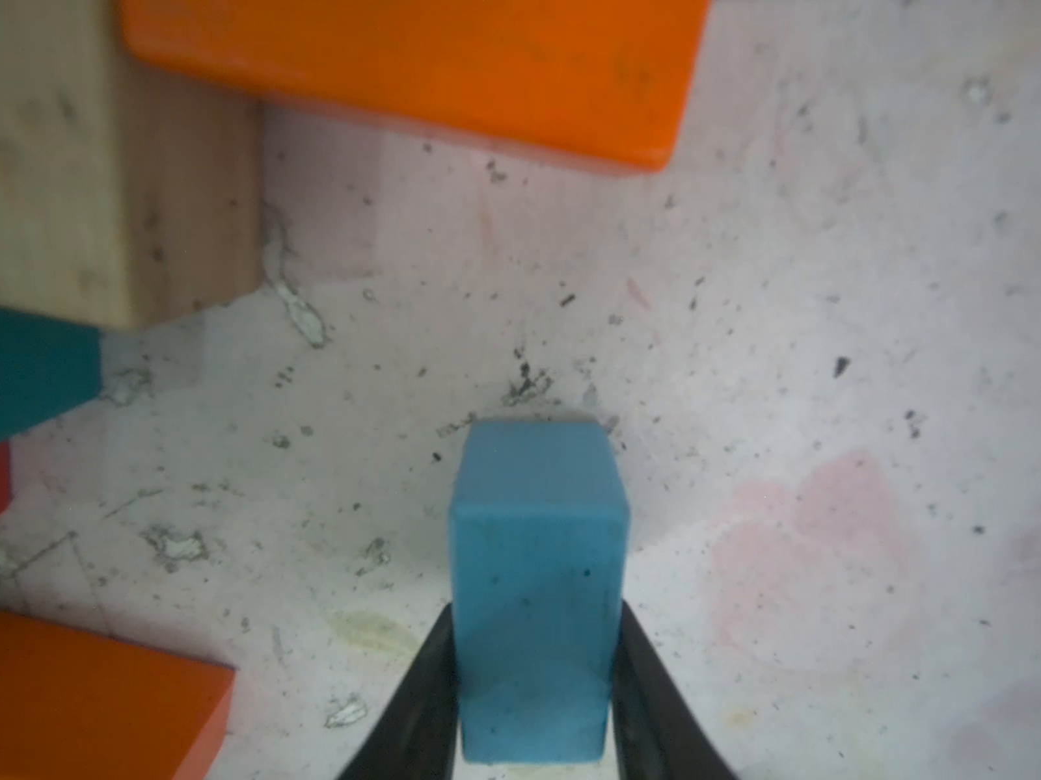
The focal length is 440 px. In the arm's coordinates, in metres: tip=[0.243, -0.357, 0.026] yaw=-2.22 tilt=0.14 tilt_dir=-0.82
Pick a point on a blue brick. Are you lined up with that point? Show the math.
Blue brick: pixel (535, 526)
Going straight down, the gripper lands at: (538, 629)
Offset right in the picture: about -0.001 m
Offset up in the picture: about 0.036 m
Picture right, in the arm's axes = (cos(yaw), sin(yaw)) = (cos(-2.22), sin(-2.22)) = (-0.605, -0.797)
Picture up, in the arm's axes = (-sin(yaw), cos(yaw)) = (0.797, -0.605)
Move = offset right * picture right + offset up * picture up = -0.001 * (-0.605, -0.797) + 0.036 * (0.797, -0.605) = (0.029, -0.021) m
Target = tip + move = (0.243, -0.357) + (0.029, -0.021) = (0.272, -0.378) m
Distance to move = sqrt(0.029^2 + (-0.021)^2) = 0.036 m
Lined up (within 0.02 m)? 0.036 >= 0.02, so no
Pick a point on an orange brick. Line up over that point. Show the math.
Orange brick: pixel (406, 75)
Going straight down, the gripper lands at: (538, 629)
Offset right in the picture: about -0.015 m
Offset up in the picture: about 0.092 m
Picture right, in the arm's axes = (cos(yaw), sin(yaw)) = (cos(-2.22), sin(-2.22)) = (-0.605, -0.797)
Picture up, in the arm's axes = (-sin(yaw), cos(yaw)) = (0.797, -0.605)
Move = offset right * picture right + offset up * picture up = -0.015 * (-0.605, -0.797) + 0.092 * (0.797, -0.605) = (0.082, -0.044) m
Target = tip + move = (0.243, -0.357) + (0.082, -0.044) = (0.325, -0.401) m
Distance to move = sqrt(0.082^2 + (-0.044)^2) = 0.093 m
Lined up before the move (within 0.02 m)? 0.093 >= 0.02, so no
